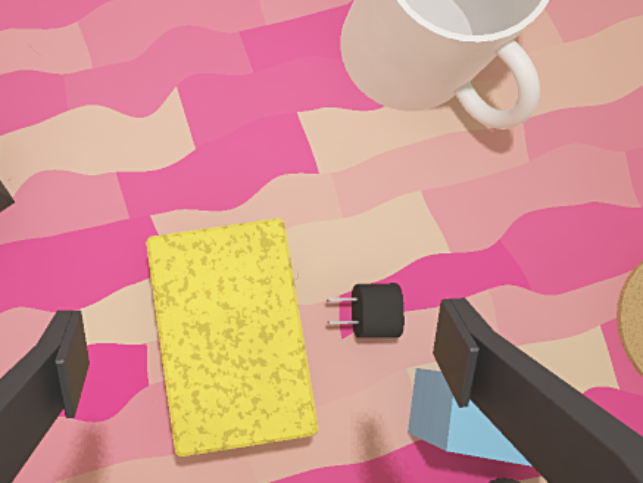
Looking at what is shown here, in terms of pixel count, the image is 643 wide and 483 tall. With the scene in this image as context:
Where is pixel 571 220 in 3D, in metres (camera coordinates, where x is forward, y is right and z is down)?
(0.413, 0.146, -0.012)

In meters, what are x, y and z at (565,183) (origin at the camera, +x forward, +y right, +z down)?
(0.416, 0.144, -0.035)

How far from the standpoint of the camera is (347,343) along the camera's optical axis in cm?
37.7

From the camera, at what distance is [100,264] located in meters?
0.357

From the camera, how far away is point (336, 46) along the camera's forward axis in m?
0.403

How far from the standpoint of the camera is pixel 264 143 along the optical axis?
38.5 cm

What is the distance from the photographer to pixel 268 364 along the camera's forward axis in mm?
327

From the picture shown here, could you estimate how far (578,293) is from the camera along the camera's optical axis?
0.407 metres

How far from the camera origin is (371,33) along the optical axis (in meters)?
0.349

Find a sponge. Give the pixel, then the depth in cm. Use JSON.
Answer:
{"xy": [231, 337], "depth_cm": 32.6}

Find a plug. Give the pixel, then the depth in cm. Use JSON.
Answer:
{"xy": [375, 309], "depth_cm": 35.6}

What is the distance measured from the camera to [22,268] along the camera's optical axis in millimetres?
348
